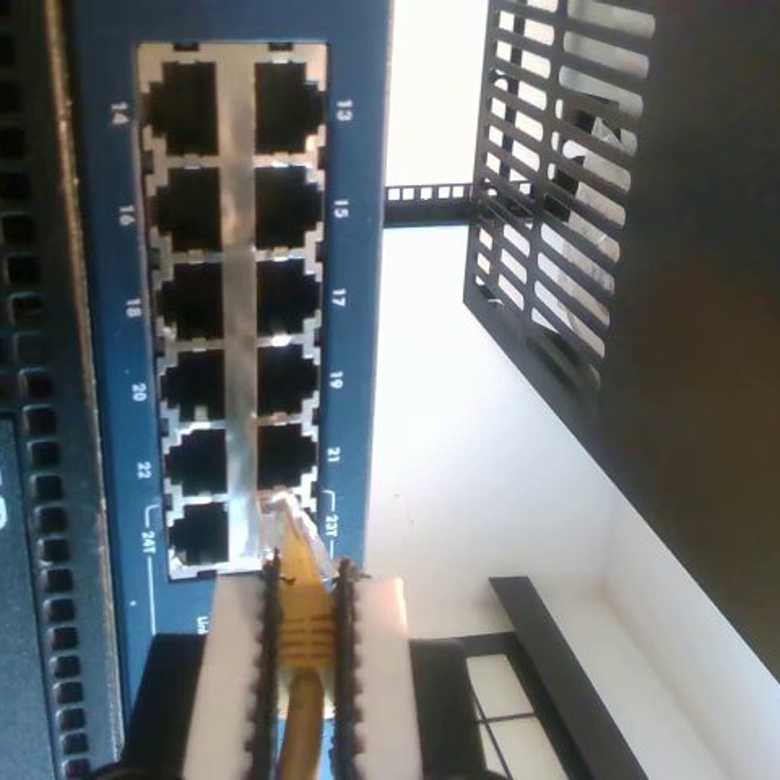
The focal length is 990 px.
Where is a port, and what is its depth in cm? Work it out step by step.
Pixel: (290, 104)
Opposite edges: (289, 62), (289, 151)
Span in pixels = 151 - 62 = 89 px
True span ≈ 1.2 cm
Depth = focal length * true span / span in pixels = 990 * 1.2 / 89 = 13.3 cm
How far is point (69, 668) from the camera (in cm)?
16.5
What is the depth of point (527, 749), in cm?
385.8
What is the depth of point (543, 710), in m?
3.98
